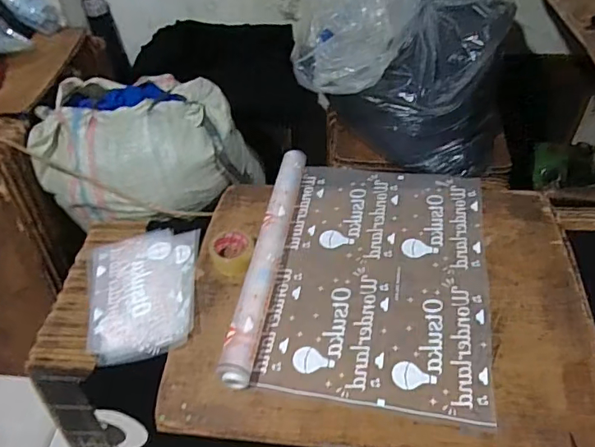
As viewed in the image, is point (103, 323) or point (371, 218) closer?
point (103, 323)

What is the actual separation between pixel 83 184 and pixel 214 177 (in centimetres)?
31.4

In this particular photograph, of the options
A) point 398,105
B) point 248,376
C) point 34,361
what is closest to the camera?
point 248,376

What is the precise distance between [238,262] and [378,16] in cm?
59.1

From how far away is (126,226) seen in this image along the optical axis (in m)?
1.195

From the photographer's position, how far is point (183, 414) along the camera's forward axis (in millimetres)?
840

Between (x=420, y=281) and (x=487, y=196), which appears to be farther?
(x=487, y=196)

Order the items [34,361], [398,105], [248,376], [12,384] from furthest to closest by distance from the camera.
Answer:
[12,384]
[398,105]
[34,361]
[248,376]

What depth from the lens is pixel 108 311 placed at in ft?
3.310

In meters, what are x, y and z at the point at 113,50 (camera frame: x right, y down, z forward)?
(-0.651, -0.613, 1.724)

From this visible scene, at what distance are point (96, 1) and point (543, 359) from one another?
164.6 centimetres

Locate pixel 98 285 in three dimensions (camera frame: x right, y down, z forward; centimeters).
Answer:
(-43.2, 13.5, 105.5)

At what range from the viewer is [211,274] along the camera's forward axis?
1035 mm

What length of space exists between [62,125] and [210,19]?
71.9 cm

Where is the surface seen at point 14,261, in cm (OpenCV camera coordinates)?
(-75.7, 10.2, 130.1)

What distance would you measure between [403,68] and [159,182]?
0.606 meters

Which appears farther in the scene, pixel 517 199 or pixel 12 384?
pixel 12 384

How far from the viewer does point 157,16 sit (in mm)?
1681

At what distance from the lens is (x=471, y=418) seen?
0.803 meters

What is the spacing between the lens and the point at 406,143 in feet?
3.911

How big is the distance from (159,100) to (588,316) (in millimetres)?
1020

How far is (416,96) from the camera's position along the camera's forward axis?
1.082 metres

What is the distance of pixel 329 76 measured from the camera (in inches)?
41.76
